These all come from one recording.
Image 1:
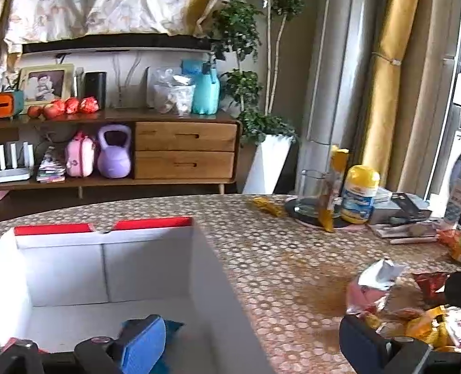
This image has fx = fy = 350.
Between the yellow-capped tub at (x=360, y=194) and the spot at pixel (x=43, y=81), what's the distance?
1778 millimeters

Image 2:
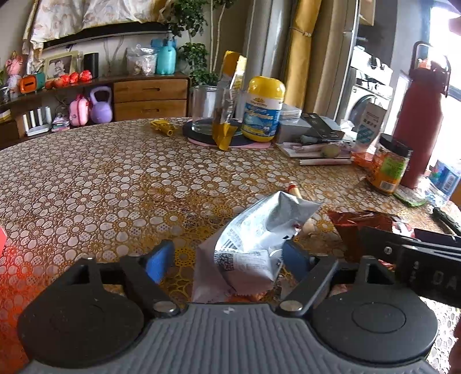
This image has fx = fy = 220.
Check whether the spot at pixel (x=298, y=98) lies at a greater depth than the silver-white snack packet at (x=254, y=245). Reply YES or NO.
YES

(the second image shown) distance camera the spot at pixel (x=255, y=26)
1138 millimeters

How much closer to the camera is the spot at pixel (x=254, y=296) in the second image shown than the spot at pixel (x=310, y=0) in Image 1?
1591 millimeters

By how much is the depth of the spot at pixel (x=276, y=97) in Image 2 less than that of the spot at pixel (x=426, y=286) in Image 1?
115 millimeters

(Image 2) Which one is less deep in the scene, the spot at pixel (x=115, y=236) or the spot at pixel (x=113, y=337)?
the spot at pixel (x=113, y=337)

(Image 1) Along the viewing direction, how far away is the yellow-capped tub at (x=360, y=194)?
631 millimeters

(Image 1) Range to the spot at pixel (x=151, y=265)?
384 millimeters

